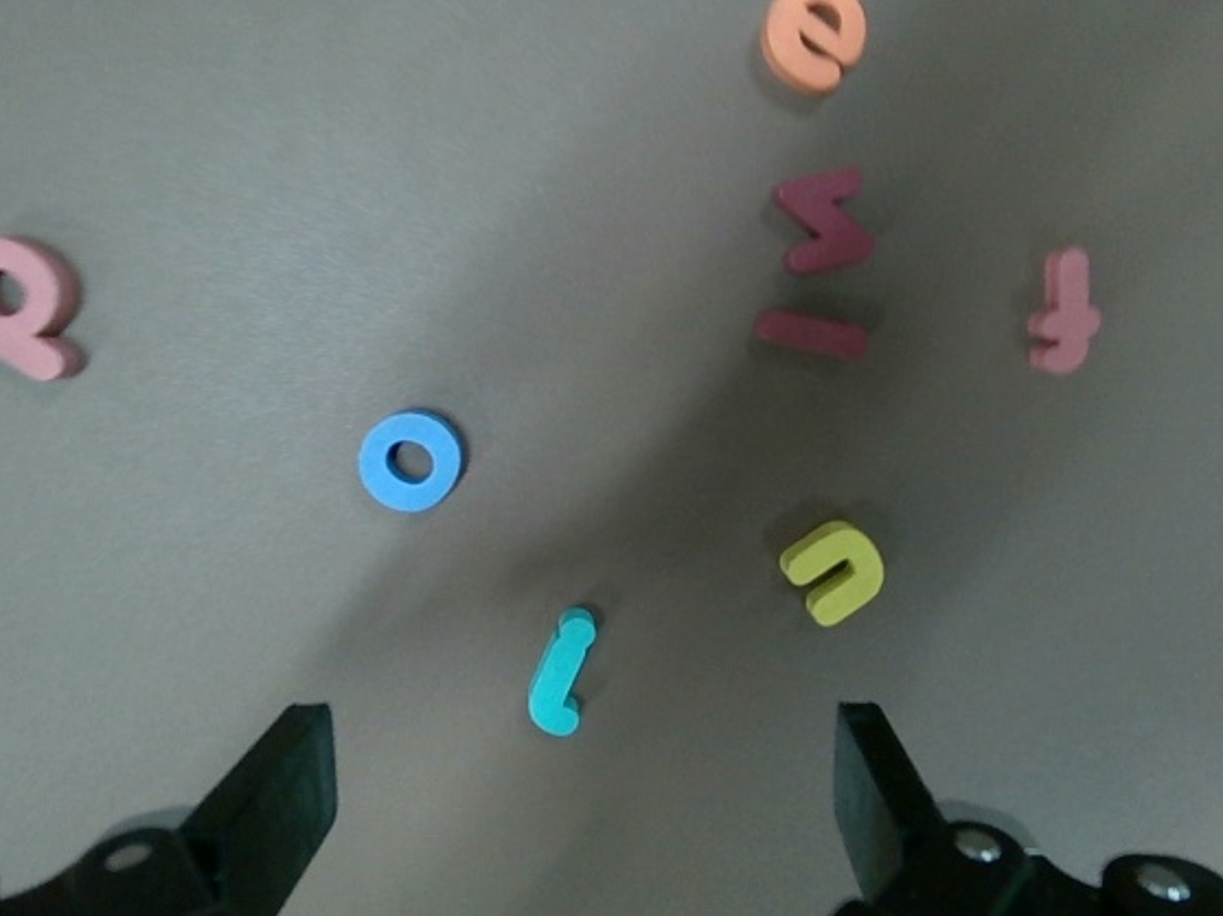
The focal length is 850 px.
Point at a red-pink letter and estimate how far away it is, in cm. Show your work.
Location: (9, 303)
Edge pixels: (7, 237), (7, 364)
Span in pixels = 364 - 237 = 127 px
True span: about 2.9 cm
Distance from the camera = focal length * true span / span in pixels = 850 * 2.9 / 127 = 19.4 cm
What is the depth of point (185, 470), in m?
0.209
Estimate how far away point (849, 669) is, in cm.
24.1
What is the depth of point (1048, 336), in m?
0.229
